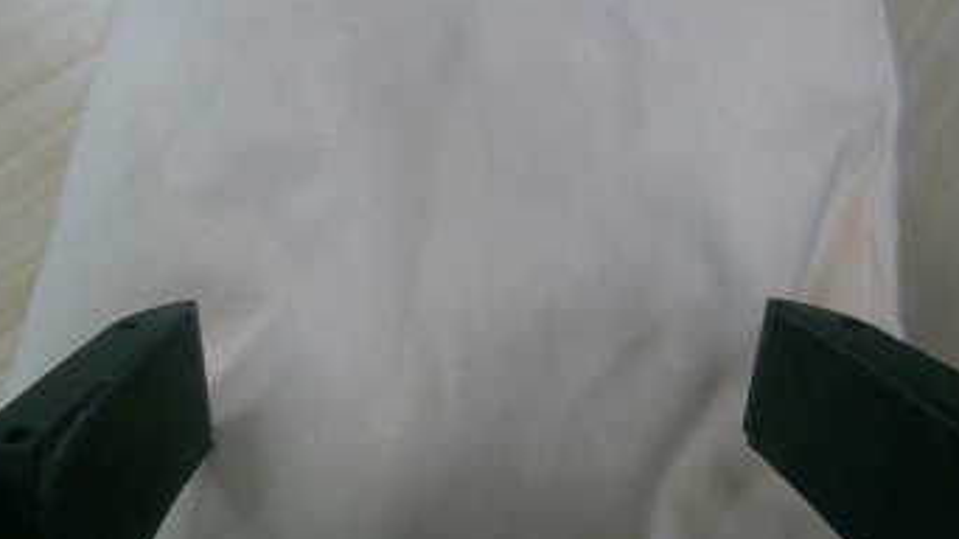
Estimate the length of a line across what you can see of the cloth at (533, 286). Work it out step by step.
Actual size ≈ 20.3 cm
Edges: (37, 286), (895, 286)
Size in the image = 895 - 37 = 858 px
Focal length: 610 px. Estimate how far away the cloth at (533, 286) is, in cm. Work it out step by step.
Depth = focal length · actual size / size in the image = 610 · 20.3 / 858 = 14.4 cm
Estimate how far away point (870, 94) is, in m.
0.165
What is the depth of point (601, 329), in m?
0.140
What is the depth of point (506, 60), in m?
0.166
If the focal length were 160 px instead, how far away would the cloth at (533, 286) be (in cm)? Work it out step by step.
Depth = focal length · actual size / size in the image = 160 · 20.3 / 858 = 3.8 cm
